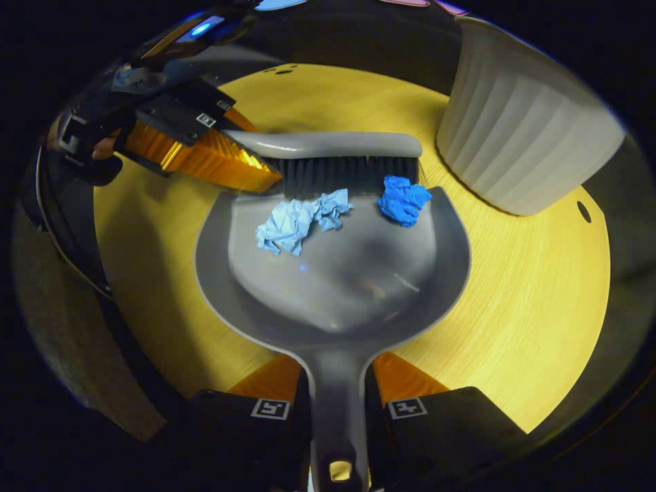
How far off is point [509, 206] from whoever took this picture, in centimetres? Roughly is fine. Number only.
18
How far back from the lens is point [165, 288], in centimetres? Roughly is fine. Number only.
20
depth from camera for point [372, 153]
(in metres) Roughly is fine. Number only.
0.16
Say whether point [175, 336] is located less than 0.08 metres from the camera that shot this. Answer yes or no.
no
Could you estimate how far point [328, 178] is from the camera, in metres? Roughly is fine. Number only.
0.18
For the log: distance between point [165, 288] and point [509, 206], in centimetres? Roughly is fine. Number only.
41
